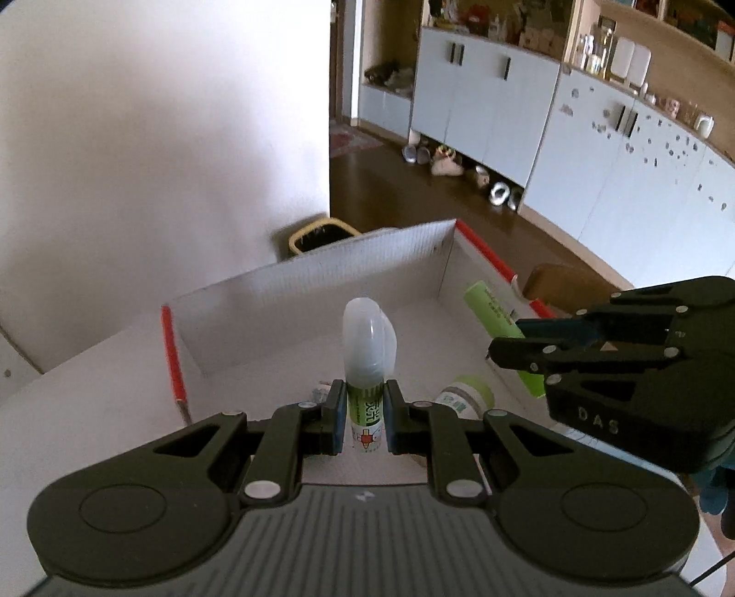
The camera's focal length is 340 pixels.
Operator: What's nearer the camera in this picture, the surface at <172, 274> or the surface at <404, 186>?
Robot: The surface at <172, 274>
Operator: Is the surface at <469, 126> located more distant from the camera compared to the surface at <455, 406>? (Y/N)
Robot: Y
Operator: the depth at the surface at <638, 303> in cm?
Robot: Approx. 14.6 centimeters
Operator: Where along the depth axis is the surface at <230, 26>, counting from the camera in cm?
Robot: Approx. 61.7 centimeters
